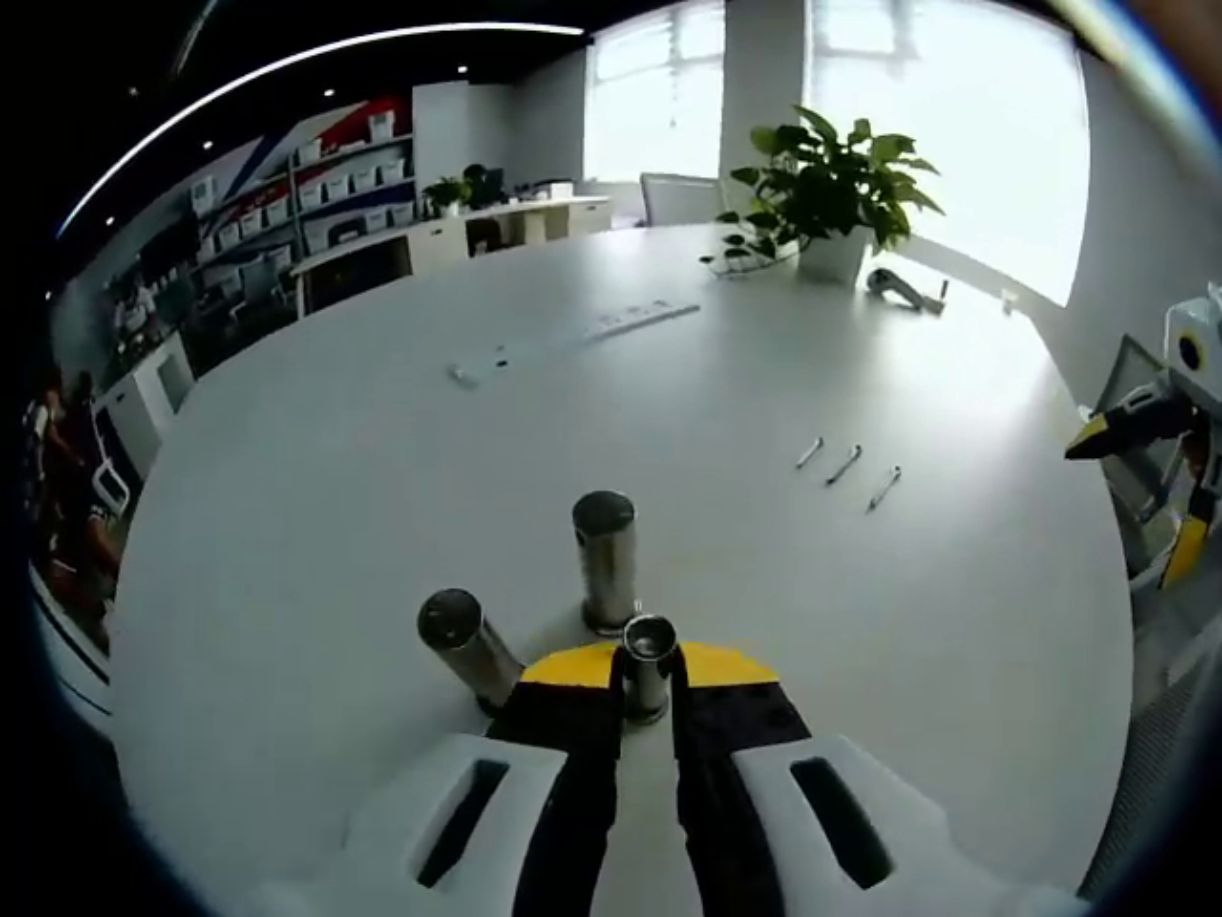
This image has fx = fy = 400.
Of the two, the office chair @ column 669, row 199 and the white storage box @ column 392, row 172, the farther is the white storage box.
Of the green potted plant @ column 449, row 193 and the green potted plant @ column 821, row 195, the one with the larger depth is the green potted plant @ column 449, row 193.
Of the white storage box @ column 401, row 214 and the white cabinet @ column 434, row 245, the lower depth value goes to the white cabinet.
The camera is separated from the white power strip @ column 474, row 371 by 33 cm.
